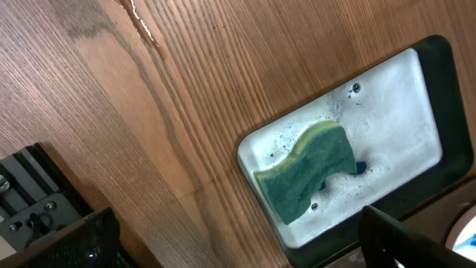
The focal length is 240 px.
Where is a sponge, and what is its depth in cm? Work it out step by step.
Pixel: (312, 167)
Edges: (267, 200), (346, 138)
Size in the image = √((346 - 267)² + (200 - 138)²) = 100 px
Physical size ≈ 11.2 cm
Distance from the camera = focal length · physical size / size in the image = 240 · 11.2 / 100 = 26.9 cm
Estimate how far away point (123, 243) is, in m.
0.279
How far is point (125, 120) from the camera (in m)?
0.254
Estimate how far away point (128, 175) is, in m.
0.265
